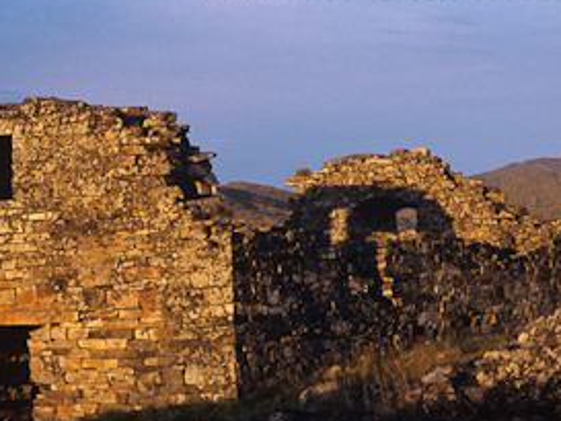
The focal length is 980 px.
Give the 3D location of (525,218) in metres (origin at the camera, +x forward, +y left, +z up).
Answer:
(20.06, -5.12, -0.17)

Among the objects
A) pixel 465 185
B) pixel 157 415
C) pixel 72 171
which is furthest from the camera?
pixel 465 185

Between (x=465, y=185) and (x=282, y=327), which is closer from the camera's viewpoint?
(x=282, y=327)

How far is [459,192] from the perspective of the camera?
19959 millimetres

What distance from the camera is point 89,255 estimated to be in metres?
13.5

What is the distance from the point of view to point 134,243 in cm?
1325

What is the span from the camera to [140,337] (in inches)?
513

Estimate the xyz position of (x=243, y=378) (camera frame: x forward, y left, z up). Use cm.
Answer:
(1248, 44, -213)

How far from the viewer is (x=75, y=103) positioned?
1396 cm

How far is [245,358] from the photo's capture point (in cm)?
1254

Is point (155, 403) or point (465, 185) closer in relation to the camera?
point (155, 403)

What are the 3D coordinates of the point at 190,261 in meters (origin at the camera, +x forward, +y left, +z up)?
(12.79, 1.12, -0.66)

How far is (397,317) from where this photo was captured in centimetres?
1540

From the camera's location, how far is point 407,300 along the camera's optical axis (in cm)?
1559

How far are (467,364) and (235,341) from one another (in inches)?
138

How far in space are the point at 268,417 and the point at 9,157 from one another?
6.26 metres

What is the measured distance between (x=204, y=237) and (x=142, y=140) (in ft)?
5.95

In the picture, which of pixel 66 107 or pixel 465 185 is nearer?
pixel 66 107

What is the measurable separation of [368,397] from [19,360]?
6.33 m

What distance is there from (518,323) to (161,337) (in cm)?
783

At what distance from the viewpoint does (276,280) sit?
13235 millimetres

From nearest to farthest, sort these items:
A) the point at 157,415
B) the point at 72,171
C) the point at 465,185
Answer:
the point at 157,415 < the point at 72,171 < the point at 465,185

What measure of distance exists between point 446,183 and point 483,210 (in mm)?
937
